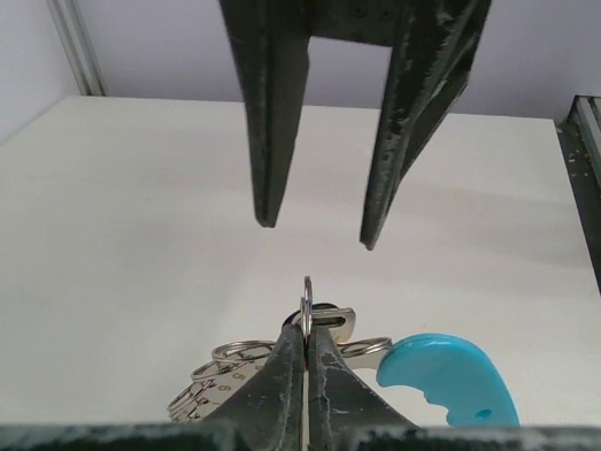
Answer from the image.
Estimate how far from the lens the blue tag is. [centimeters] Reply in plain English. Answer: In camera coordinates, the blue tag has a depth of 16.7 cm.
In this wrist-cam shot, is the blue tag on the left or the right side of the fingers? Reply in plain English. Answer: To reach the blue tag, the hand has to go right.
